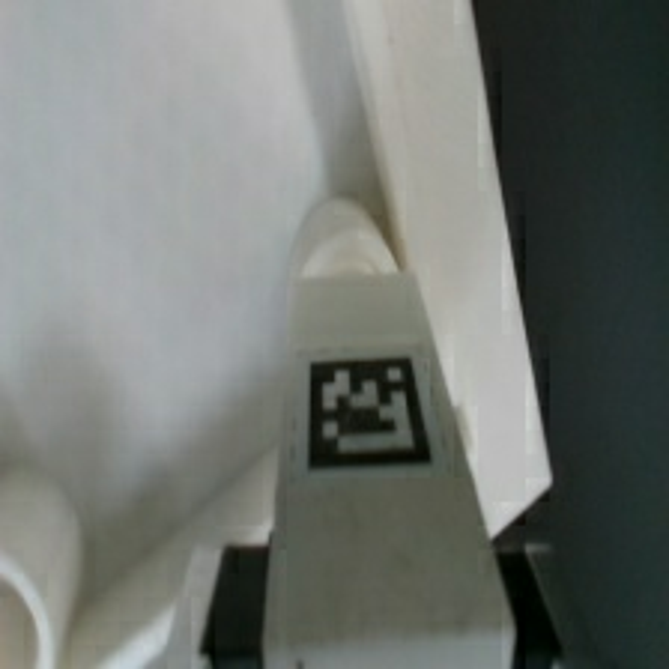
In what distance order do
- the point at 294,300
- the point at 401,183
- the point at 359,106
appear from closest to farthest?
1. the point at 294,300
2. the point at 401,183
3. the point at 359,106

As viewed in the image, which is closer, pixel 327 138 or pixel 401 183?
pixel 401 183

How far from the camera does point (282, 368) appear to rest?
0.16 meters

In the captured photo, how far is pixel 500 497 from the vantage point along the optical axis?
14.6 centimetres

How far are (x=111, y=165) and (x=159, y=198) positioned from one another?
0.56 inches

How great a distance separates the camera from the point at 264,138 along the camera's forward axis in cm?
14.3

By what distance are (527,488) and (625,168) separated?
0.07 meters

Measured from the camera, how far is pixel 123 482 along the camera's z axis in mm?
157

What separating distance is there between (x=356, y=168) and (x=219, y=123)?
0.04 meters

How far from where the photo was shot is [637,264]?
166 mm

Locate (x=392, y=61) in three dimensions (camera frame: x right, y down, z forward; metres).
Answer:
(0.013, -0.037, 0.117)

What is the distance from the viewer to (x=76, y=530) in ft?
0.51

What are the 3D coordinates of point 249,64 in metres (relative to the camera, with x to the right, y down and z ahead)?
(-0.026, -0.044, 0.139)

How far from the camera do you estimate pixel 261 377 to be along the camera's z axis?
0.511 feet

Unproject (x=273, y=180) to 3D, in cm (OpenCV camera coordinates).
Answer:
(-2.0, -2.6, 14.5)

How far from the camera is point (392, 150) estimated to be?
12.1 centimetres

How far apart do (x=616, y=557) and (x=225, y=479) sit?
0.15 meters

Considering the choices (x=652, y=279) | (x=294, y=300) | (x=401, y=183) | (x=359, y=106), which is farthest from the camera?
(x=652, y=279)

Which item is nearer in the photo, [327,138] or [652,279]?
[327,138]

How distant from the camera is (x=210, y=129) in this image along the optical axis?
0.14 meters

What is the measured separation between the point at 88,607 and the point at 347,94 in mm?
131

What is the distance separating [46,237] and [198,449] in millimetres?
58

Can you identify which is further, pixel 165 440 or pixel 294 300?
pixel 165 440
